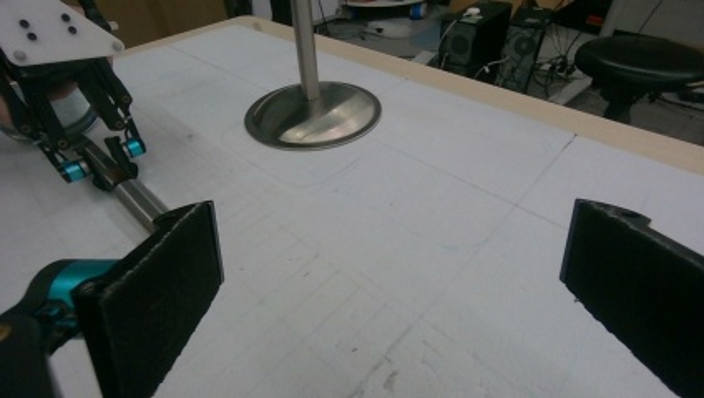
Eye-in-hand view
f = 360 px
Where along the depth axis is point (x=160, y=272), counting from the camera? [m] Approximately 0.07 m.
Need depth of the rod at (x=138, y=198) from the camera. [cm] Approximately 29 cm.
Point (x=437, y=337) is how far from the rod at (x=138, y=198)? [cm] Approximately 25 cm.
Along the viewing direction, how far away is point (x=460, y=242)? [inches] Approximately 10 in.
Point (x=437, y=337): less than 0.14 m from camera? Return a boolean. False
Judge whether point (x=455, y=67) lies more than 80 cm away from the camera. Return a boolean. True
